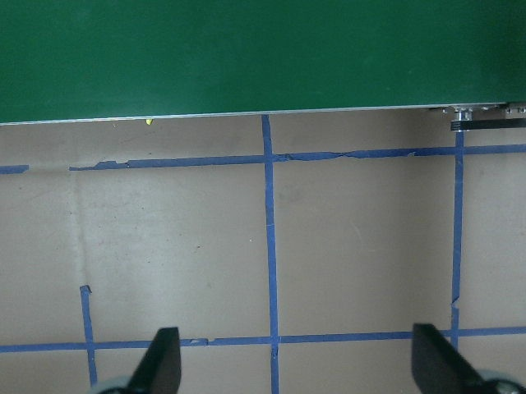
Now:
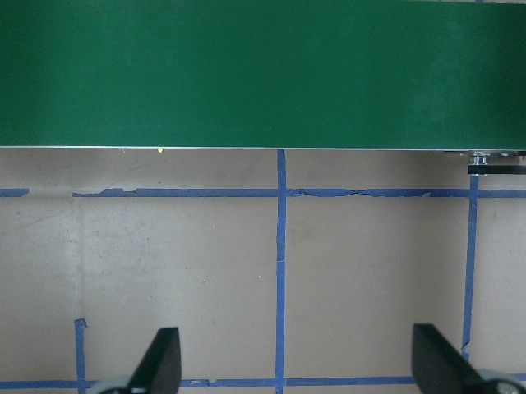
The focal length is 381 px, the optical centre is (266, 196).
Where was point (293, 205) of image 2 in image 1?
[280, 170]
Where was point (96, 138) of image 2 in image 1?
[83, 111]
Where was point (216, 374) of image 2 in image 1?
[214, 333]
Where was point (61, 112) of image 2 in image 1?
[48, 87]
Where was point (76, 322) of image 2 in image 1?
[81, 288]
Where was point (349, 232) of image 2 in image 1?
[336, 194]
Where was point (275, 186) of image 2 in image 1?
[261, 152]
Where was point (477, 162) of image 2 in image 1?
[459, 118]
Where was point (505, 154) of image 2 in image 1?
[486, 108]
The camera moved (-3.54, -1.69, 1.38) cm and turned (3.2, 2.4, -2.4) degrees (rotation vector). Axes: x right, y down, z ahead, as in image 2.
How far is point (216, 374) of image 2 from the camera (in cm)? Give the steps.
In image 1: (214, 333)
Lens distortion: small
With the camera's turn undone = (214, 333) rotated by (-3.2, -2.4, 2.4) degrees = (190, 356)
Parallax in x = 190 - 216 = -26 px
Pixels from centre = 190 - 266 = -76 px
Depth = (focal length * move right - pixels from centre * move ahead) / parallax = (381 * (-3.54) - (-76) * 1.38) / (-26) = (-1348.74 - (-104.88)) / (-26) = -1243.86 / (-26) = 47.8 cm
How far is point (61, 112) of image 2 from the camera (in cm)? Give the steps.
In image 1: (48, 87)
Lens distortion: small
With the camera's turn undone = (48, 87) rotated by (-3.2, -2.4, 2.4) degrees = (34, 98)
Parallax in x = 34 - 61 = -27 px
Pixels from centre = 34 - 266 = -232 px
Depth = (focal length * move right - pixels from centre * move ahead) / parallax = (381 * (-3.54) - (-232) * 1.38) / (-27) = (-1348.74 - (-320.16)) / (-27) = -1028.58 / (-27) = 38.1 cm
